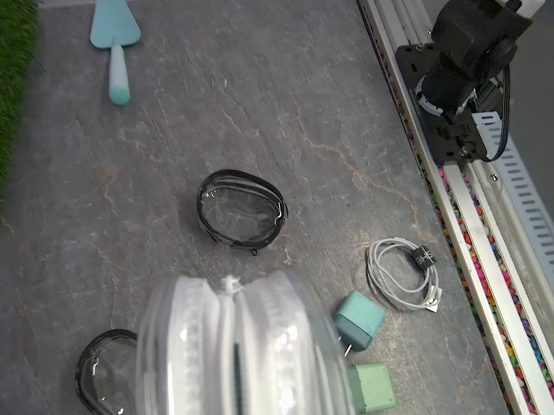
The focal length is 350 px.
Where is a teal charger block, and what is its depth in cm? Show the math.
Location: (358, 318)
Edges: (339, 309), (376, 333)
Size in pixels = sqrt((376 - 339)^2 + (333 - 309)^2) = 44 px
Real size: about 4.3 cm
Distance = focal length * real size / size in pixels = 350 * 4.3 / 44 = 34.2 cm
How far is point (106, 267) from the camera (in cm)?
40.0
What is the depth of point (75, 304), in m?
0.384
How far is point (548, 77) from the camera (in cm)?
51.9
